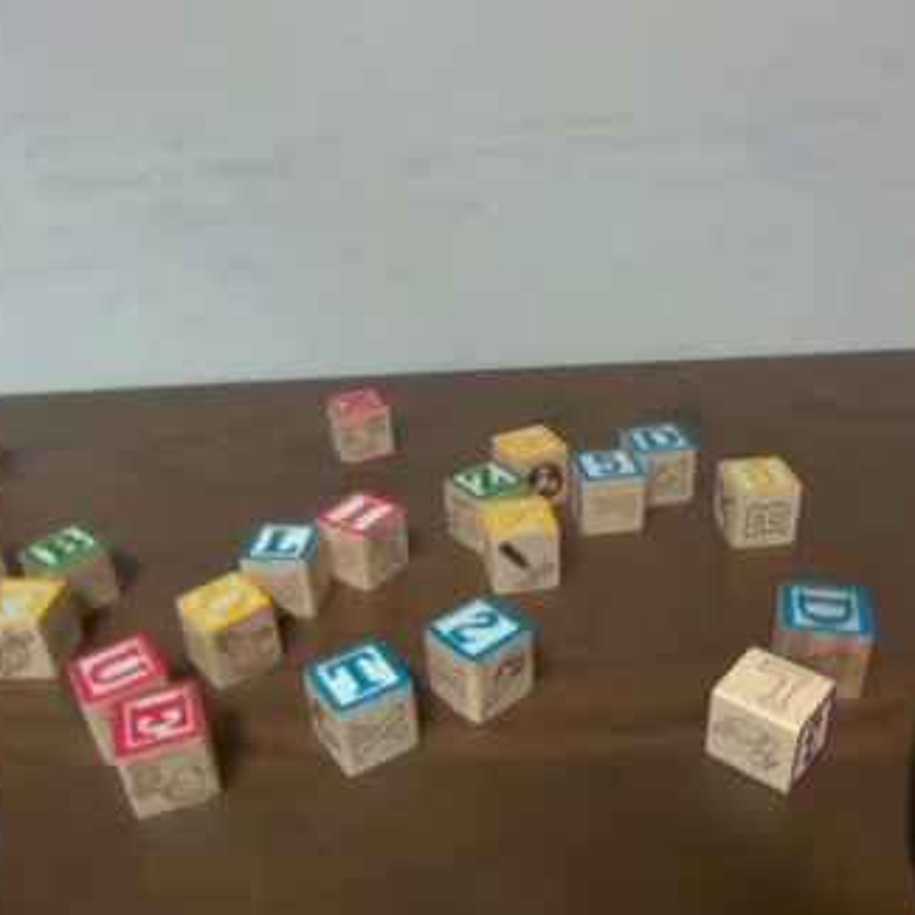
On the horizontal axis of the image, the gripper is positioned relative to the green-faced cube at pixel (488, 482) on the left.
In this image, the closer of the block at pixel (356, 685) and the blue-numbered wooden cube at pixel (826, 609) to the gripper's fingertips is the block.
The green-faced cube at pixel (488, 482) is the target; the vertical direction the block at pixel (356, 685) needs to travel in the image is up.
